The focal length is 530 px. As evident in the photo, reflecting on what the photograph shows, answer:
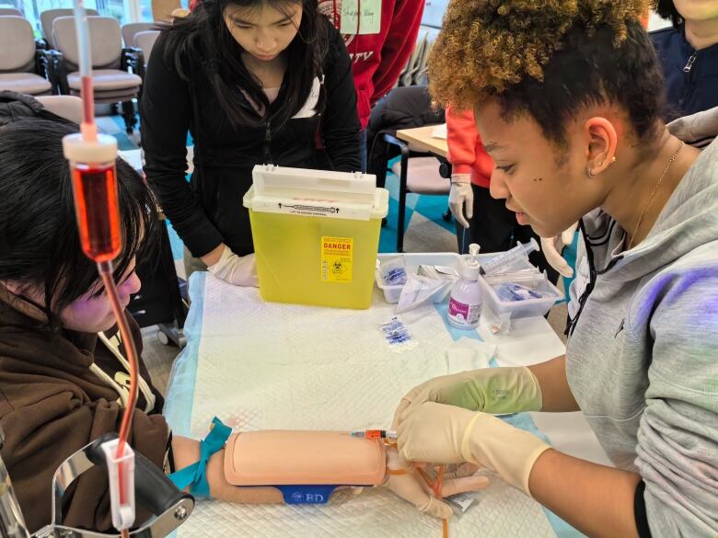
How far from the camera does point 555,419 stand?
107 cm

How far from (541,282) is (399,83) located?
423cm

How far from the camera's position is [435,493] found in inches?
35.2

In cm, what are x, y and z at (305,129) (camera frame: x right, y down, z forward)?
(-15, -39, 149)

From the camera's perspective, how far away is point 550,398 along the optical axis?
1.06 metres

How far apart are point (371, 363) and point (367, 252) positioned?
10.6 inches

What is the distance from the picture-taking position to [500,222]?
7.12 ft

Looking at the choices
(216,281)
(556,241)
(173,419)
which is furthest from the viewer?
(556,241)

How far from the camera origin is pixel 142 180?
82cm

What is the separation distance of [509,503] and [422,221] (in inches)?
119

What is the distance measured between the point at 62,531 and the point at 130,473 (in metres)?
0.12

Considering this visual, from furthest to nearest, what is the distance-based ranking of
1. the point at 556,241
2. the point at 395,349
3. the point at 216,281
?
the point at 556,241 > the point at 216,281 > the point at 395,349

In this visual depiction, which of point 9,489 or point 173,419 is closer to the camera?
point 9,489

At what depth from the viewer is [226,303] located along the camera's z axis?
1355mm

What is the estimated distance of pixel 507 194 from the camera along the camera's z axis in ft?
3.00

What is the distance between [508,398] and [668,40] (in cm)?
152

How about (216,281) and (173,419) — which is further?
(216,281)

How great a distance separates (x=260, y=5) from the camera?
118 cm

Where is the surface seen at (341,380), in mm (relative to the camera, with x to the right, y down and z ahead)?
(-38, 236, 1124)

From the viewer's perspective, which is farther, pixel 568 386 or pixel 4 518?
pixel 568 386

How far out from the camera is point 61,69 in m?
4.82

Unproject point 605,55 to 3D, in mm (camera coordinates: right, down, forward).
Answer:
(330, -286, 711)

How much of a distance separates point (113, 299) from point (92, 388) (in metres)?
0.56
